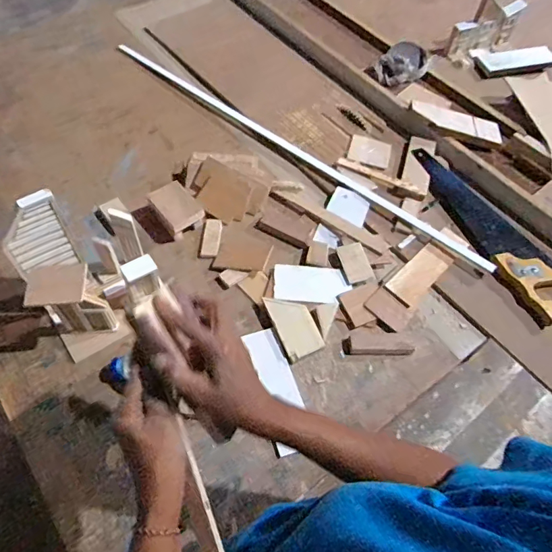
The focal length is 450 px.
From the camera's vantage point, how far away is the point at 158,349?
393 mm

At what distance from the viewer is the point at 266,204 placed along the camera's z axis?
80.9 cm

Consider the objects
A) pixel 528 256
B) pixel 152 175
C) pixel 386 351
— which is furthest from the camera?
pixel 152 175

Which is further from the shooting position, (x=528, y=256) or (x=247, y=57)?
(x=247, y=57)

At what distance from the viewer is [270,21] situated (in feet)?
3.658

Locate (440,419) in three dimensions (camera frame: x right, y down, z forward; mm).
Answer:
(519, 453, 1435)

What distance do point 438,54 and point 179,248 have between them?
2.800 ft

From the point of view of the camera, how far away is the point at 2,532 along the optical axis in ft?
4.179

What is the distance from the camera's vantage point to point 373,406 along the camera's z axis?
640mm

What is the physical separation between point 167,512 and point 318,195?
0.592 metres

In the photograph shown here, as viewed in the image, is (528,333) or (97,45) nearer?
(528,333)

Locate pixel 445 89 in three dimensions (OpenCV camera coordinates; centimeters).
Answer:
(36.8, -40.5, 98.7)

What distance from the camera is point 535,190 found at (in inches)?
33.69

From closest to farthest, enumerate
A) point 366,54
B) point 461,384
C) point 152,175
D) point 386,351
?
1. point 386,351
2. point 152,175
3. point 366,54
4. point 461,384

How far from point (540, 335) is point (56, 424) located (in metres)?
0.726

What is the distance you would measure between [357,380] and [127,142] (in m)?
0.637

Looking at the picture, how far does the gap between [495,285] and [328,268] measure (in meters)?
0.273

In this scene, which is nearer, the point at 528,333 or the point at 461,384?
the point at 528,333

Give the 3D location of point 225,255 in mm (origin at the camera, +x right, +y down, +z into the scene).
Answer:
(-84, -34, 758)

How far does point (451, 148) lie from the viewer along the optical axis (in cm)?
87.2

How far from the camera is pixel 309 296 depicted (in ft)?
2.349

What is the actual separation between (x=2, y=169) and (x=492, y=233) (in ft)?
3.004

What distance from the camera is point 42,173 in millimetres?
864
